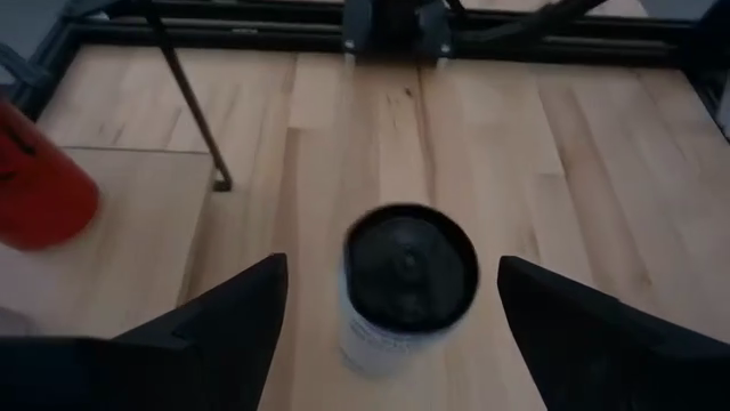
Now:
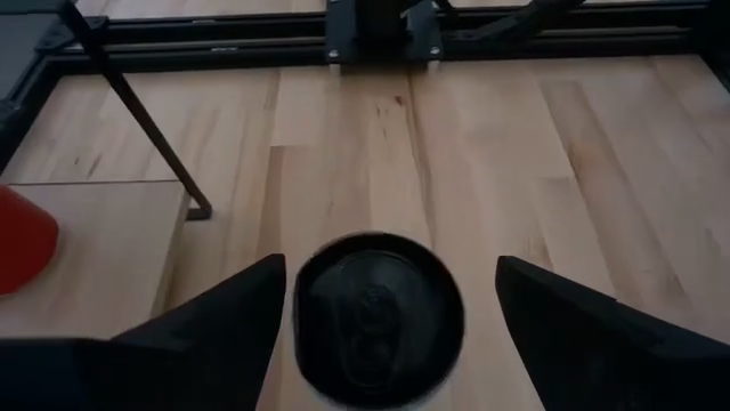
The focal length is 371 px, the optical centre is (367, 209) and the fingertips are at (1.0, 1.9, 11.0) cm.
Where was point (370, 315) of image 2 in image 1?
[409, 270]
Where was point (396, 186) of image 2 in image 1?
[403, 171]
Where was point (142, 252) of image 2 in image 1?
[176, 218]
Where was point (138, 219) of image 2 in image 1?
[171, 188]
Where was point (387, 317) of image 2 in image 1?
[419, 270]
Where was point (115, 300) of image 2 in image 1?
[151, 261]
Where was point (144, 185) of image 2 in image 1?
[177, 156]
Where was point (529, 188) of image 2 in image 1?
[523, 182]
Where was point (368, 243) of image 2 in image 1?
[403, 212]
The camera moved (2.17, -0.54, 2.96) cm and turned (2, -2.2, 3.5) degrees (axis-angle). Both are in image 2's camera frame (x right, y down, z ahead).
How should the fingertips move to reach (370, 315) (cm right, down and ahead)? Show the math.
In image 1: (409, 270)
Lens distortion: small
Without the rotation = (409, 270) rotated by (-2, 2.2, -3.5) degrees = (428, 281)
Shift in x = 428 - 370 = 58 px
Pixels from centre = 428 - 367 = 61 px
Depth = (focal length · move right - pixels from centre · move ahead) / shift = (371 · 2.17 - 61 · 2.96) / 58 = (805.07 - 180.56) / 58 = 624.51 / 58 = 10.8 cm
Right of the camera = (x - centre x) · depth / focal length = (370 - 367) · 10.8 / 371 = 0.1 cm
Down from the camera = (y - centre y) · depth / focal length = (315 - 209) · 10.8 / 371 = 3.1 cm
From the fingertips = (right, down, depth) - fingertips = (0.1, 3.1, 10.8) - (1.0, 1.9, 11.0) = (-0.9, 1.2, -0.2) cm
Would the fingertips close on that exact spot? maybe
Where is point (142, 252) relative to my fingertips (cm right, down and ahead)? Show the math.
In image 1: (176, 218)
Lens distortion: small
Without the rotation = (176, 218) rotated by (-2, 2.2, -3.5) degrees = (195, 242)
Shift in x = 195 - 142 = 53 px
Pixels from centre = 195 - 367 = -172 px
Depth = (focal length · move right - pixels from centre · move ahead) / shift = (371 · 2.17 - (-172) · 2.96) / 53 = (805.07 - (-509.12)) / 53 = 1314.19 / 53 = 24.8 cm
Right of the camera ≈ -15.3 cm
Down from the camera ≈ 2.9 cm
From the fingertips = (right, down, depth) - fingertips = (-15.3, 2.9, 24.8) - (1.0, 1.9, 11.0) = (-16.3, 1.0, 13.8) cm
Would the fingertips close on that exact spot? no
